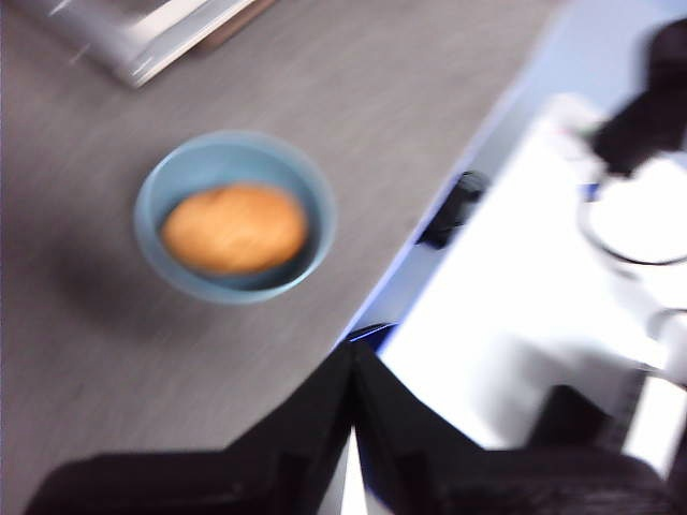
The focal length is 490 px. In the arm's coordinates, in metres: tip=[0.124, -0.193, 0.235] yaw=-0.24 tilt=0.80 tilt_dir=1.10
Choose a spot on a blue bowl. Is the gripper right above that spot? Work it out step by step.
Blue bowl: pixel (213, 160)
Where the gripper would land: (277, 436)
Offset right in the picture ~ -0.058 m
Offset up in the picture ~ 0.178 m
Picture right, in the arm's axes = (cos(yaw), sin(yaw)) = (cos(-0.24), sin(-0.24)) = (0.971, -0.238)
Picture up, in the arm's axes = (-sin(yaw), cos(yaw)) = (0.238, 0.971)
Move = offset right * picture right + offset up * picture up = -0.058 * (0.971, -0.238) + 0.178 * (0.238, 0.971) = (-0.014, 0.187) m
Goal = tip + move = (0.124, -0.193) + (-0.014, 0.187) = (0.110, -0.006) m
Distance to move = sqrt((-0.014)**2 + 0.187**2) = 0.188 m
Lined up (within 0.02 m)? 0.188 >= 0.02, so no
